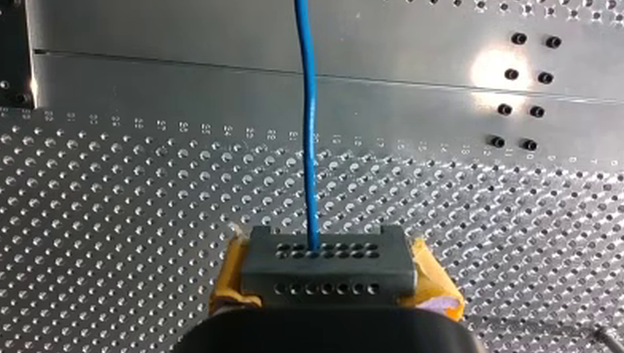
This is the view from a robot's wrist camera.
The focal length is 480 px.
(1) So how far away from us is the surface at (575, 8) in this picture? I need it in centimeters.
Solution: about 40.6 cm
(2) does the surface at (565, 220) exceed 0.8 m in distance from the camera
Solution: no
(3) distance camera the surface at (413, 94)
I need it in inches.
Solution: about 16.9 in
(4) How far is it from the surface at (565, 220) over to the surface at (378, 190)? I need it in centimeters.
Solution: about 18.5 cm
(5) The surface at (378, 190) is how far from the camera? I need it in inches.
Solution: about 17.9 in
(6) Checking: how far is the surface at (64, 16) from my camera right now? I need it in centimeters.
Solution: about 41.3 cm
